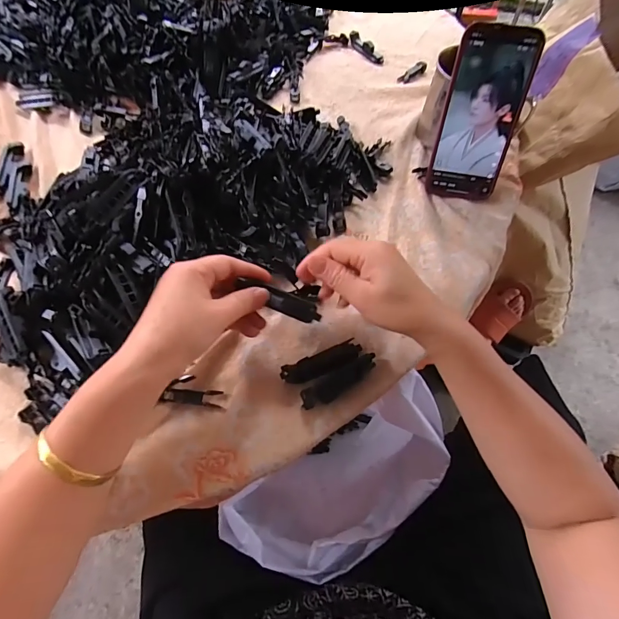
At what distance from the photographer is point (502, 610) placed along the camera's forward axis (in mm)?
383

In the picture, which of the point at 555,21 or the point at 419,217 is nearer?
the point at 419,217

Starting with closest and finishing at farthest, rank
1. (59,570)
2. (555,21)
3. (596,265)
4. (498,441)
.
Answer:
(59,570)
(498,441)
(555,21)
(596,265)

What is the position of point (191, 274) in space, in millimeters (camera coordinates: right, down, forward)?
(-86, -25, 270)

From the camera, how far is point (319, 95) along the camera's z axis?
508 mm

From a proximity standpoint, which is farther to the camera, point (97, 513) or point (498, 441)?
point (498, 441)

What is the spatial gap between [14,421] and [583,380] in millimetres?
1272

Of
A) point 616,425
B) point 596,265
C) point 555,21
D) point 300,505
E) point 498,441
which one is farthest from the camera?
point 596,265

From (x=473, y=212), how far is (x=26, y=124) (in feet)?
1.851

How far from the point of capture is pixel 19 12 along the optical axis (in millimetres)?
570

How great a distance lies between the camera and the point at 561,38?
44.3cm

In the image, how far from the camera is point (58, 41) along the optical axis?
0.495 metres

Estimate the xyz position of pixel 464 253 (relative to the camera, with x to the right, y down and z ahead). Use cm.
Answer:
(16.3, -5.9, 39.1)

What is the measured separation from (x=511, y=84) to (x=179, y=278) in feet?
1.198

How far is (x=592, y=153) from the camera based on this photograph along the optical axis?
1.384 ft

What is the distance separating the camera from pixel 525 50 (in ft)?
1.146

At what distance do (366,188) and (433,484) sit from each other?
0.389 metres

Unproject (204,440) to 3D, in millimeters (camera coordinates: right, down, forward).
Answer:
(-86, 107, 302)

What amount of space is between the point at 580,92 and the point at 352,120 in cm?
26.0

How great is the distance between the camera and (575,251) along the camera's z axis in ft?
2.374

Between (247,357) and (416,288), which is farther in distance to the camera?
(247,357)

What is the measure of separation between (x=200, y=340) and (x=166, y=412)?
0.311 feet

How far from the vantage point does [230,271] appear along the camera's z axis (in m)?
0.299
